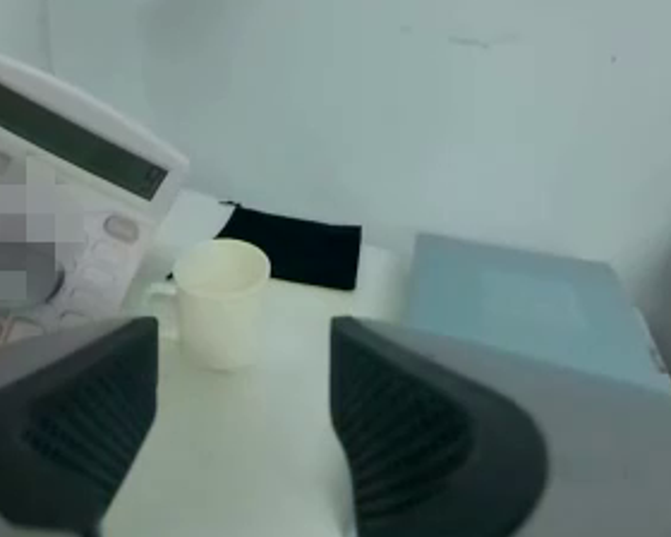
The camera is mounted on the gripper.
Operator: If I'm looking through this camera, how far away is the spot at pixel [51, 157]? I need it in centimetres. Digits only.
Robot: 12
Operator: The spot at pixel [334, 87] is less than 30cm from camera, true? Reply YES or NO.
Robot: NO
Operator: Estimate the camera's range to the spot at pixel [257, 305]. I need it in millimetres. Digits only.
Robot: 304
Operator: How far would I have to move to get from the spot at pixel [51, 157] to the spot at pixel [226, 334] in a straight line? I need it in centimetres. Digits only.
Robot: 21
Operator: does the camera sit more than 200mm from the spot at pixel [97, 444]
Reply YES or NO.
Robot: NO
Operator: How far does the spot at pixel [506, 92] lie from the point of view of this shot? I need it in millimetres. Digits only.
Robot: 407
